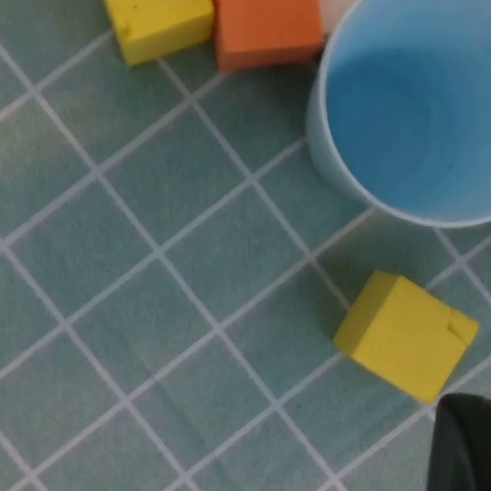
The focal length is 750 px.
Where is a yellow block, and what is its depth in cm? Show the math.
Position in the image: (407, 336)
Edge pixels: (355, 304), (454, 365)
Apparent span = sqrt((454 - 355)**2 + (365 - 304)**2) = 116 px
True span ~ 4.4 cm
Distance from the camera = focal length * true span / apparent span = 750 * 4.4 / 116 = 28.4 cm
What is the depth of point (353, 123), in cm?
30.6
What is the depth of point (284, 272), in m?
0.306
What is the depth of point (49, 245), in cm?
30.5
